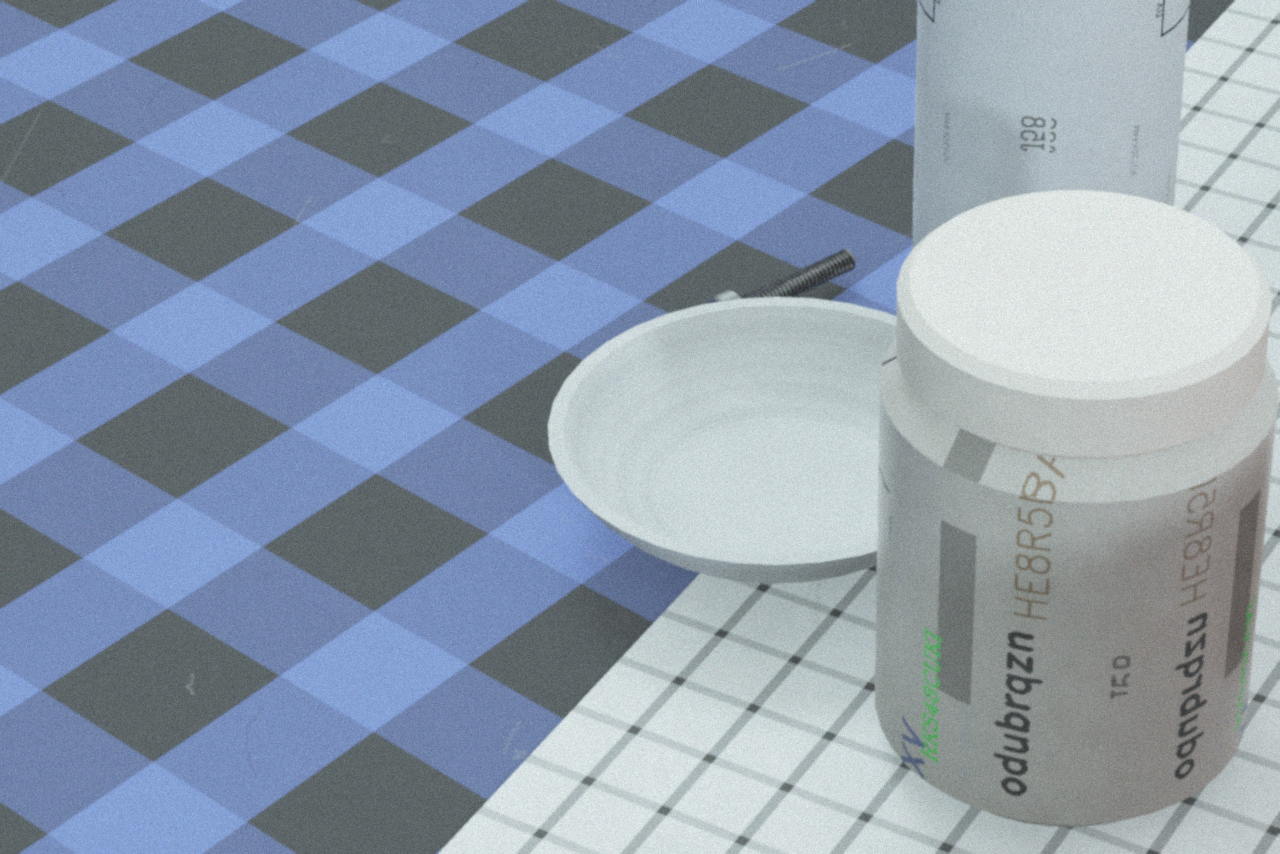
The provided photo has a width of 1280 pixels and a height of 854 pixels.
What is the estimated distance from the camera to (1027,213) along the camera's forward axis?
1.817 ft

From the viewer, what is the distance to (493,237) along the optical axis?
0.730 m

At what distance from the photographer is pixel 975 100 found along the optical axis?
636 millimetres

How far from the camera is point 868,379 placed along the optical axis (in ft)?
2.173

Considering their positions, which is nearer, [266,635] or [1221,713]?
[1221,713]

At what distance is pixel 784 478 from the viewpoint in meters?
0.647

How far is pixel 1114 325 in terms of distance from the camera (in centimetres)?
52.6

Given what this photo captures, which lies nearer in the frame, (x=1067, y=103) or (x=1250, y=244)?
(x=1067, y=103)

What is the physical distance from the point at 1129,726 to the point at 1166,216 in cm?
8.5

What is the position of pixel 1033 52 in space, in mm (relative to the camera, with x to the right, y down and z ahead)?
(74, -70, 624)

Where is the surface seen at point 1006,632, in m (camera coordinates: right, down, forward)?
(0.060, 0.033, 0.541)

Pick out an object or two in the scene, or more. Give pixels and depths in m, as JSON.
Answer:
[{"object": "jar", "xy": [1072, 506], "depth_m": 0.523}]

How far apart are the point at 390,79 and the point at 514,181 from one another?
0.057 meters

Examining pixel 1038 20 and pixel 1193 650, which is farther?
pixel 1038 20

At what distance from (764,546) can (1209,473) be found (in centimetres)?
12.4

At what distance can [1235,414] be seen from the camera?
528mm

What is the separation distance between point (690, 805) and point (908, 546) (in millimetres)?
65

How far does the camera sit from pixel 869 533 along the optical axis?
632mm
